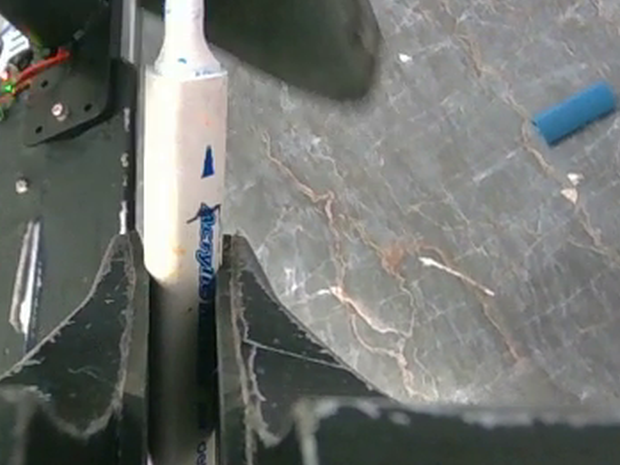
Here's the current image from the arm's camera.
please estimate depth for the spot at (508,391)
A) 41 in
B) 11 in
C) 27 in
D) 17 in
B) 11 in
In terms of distance from the camera, does the spot at (61,295) exceed the spot at (365,29)?
A) No
B) Yes
B) Yes
Along the viewing direction, how far away is the spot at (455,38)?
A) 15 in
B) 27 in
A) 15 in
Please determine how far apart the spot at (365,29) and the spot at (455,38) are.
A) 30 in
B) 21 in
C) 15 in
D) 10 in
D) 10 in
Along the viewing direction, how far away is the spot at (201,322)?
A) 4 in
B) 32 in
C) 16 in
D) 8 in
A) 4 in
What's the camera depth reading for the spot at (572,43)?
A) 58 in
B) 13 in
C) 6 in
D) 28 in
B) 13 in
What's the depth of the spot at (174,23) in this frame?
A) 2 in
B) 4 in
B) 4 in
Please determine how far apart the spot at (508,391) and the spot at (174,23) are.
A) 5 in
B) 9 in
C) 16 in
B) 9 in
